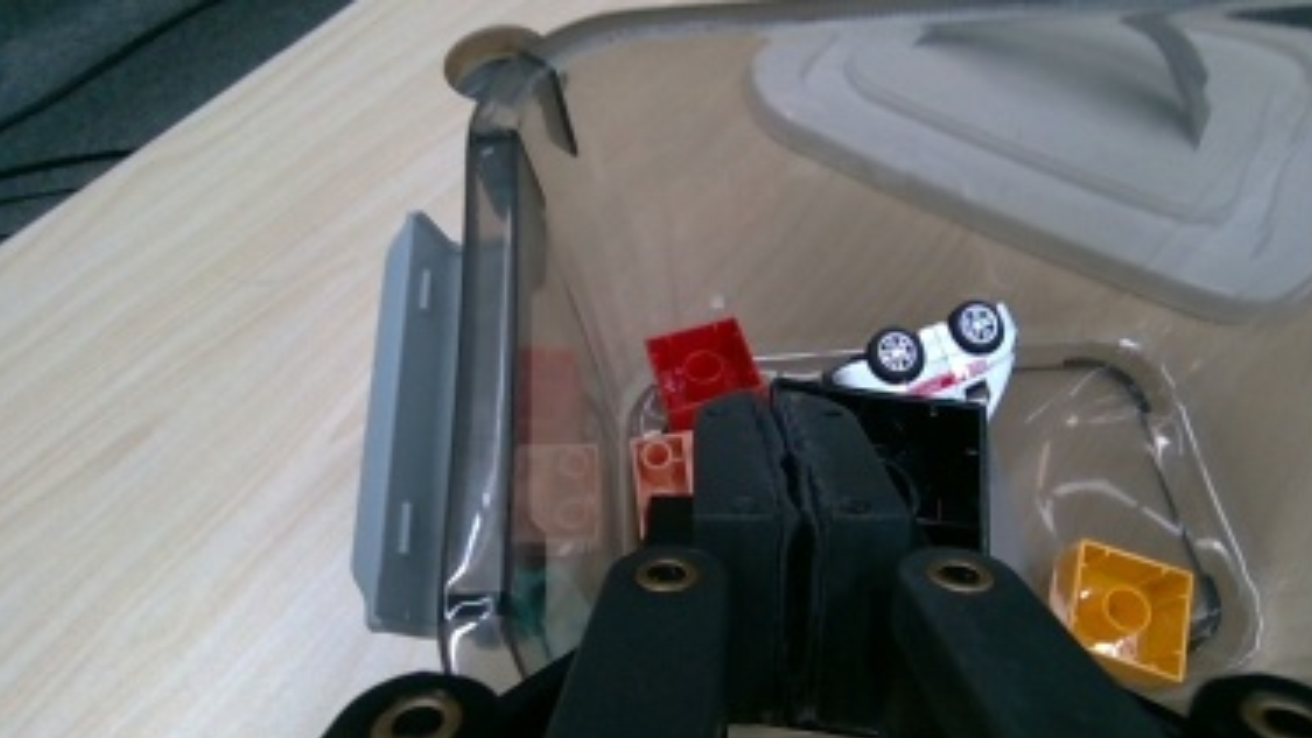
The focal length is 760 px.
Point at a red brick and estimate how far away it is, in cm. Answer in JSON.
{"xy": [711, 365], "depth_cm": 24.8}
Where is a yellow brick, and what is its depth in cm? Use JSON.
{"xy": [1124, 606], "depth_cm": 21.8}
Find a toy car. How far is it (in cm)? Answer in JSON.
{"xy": [932, 348], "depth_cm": 22.7}
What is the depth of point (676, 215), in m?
0.31
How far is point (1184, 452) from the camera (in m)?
0.26
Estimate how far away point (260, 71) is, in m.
0.34
